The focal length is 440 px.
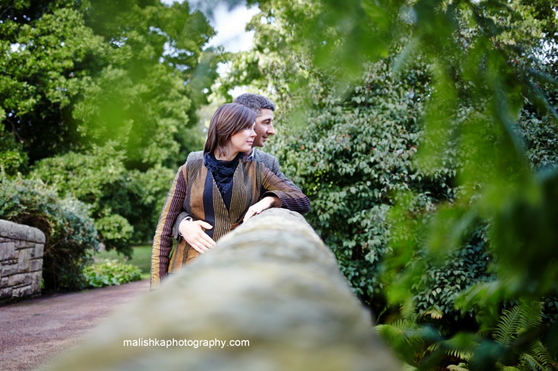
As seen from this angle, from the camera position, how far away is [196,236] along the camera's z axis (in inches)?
99.7

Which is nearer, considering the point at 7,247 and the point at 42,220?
the point at 7,247

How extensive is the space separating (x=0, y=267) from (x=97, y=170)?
7.94 metres

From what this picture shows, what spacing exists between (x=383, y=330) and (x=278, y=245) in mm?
646

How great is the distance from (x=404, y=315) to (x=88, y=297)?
958 centimetres

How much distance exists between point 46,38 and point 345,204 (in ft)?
19.2

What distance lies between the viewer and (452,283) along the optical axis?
667cm

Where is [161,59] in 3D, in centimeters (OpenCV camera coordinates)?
(-44, -48, 165)

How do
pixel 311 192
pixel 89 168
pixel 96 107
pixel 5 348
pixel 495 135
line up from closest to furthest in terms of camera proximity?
pixel 495 135, pixel 96 107, pixel 5 348, pixel 311 192, pixel 89 168

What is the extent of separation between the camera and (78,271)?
10984 millimetres

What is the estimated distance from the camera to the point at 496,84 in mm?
1342

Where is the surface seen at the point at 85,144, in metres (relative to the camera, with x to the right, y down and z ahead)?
(-1.40, -0.29, 3.14)

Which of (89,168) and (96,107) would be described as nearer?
(96,107)

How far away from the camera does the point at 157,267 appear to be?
8.75 feet

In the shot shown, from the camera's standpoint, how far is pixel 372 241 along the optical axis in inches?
276

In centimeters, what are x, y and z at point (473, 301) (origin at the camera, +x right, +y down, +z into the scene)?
(69, 41, 154)

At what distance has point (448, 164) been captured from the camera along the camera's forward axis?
22.9ft

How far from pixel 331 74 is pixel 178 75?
60 centimetres

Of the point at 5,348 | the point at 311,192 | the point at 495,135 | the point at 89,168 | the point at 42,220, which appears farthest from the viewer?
the point at 89,168

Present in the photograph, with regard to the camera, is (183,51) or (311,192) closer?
(183,51)

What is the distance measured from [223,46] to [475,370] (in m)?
1.24

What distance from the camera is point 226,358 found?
50 cm

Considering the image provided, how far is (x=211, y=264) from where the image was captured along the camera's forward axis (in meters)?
0.81
